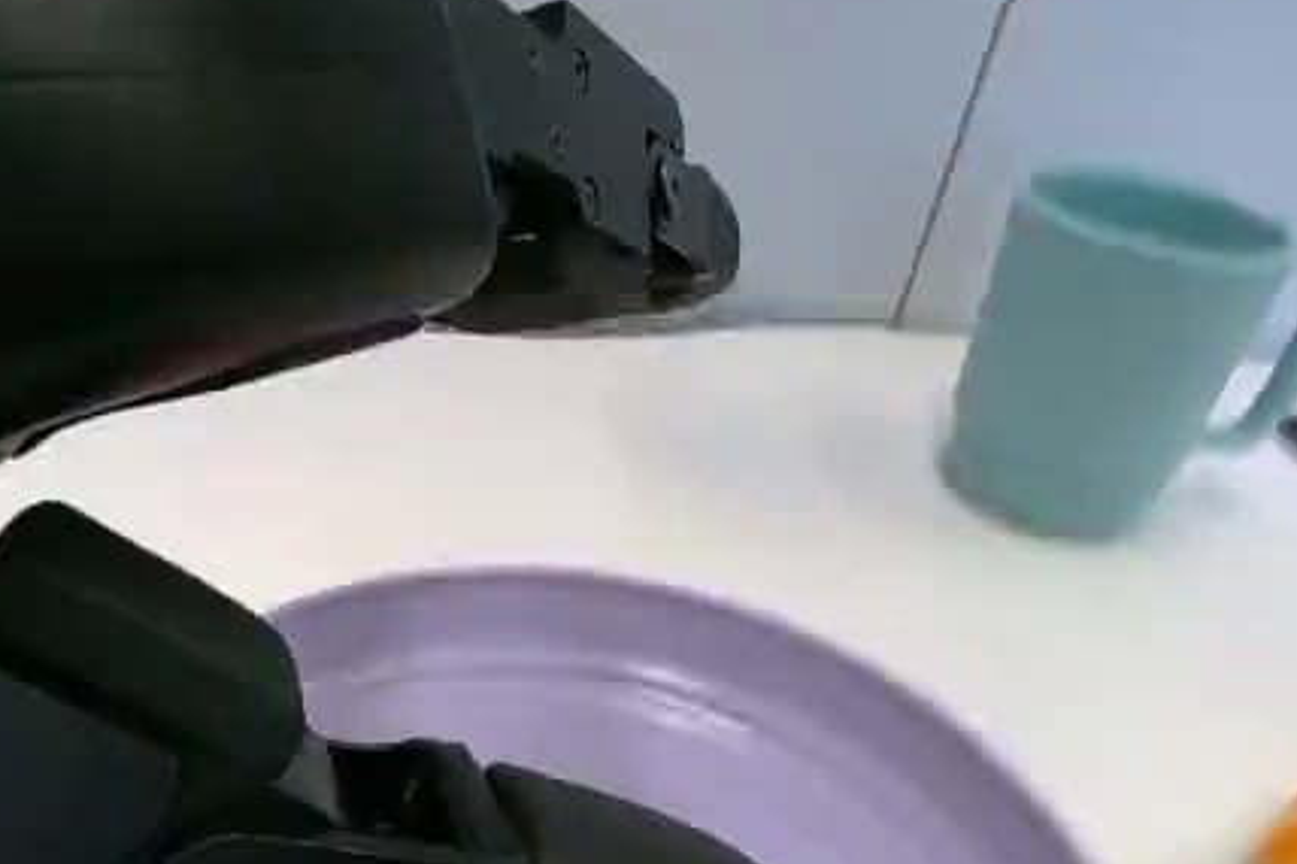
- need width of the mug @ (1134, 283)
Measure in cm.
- It measures about 10.0 cm.
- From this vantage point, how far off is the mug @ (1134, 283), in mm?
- About 308 mm.
